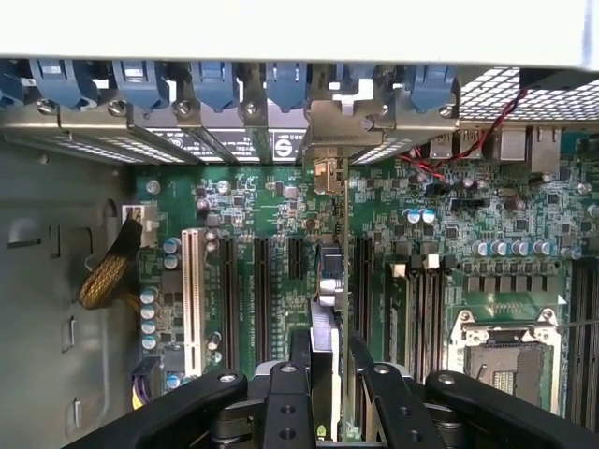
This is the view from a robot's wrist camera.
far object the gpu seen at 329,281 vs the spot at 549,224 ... The spot at 549,224.
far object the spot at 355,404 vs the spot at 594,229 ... The spot at 594,229.
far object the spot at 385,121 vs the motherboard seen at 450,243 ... The motherboard seen at 450,243.
